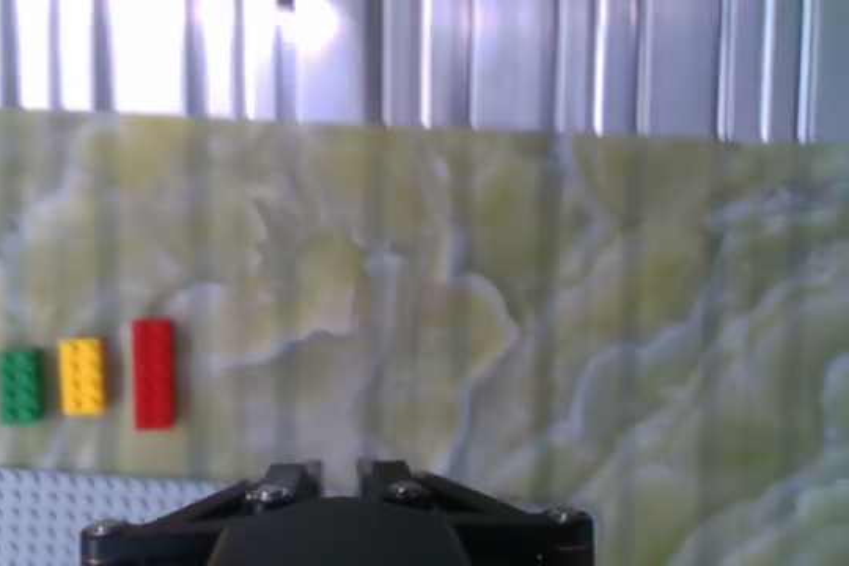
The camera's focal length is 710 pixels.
the red block measured width	1.7 cm
the red block longest dimension	4.8 cm
sensor-to-red block distance	31.5 cm
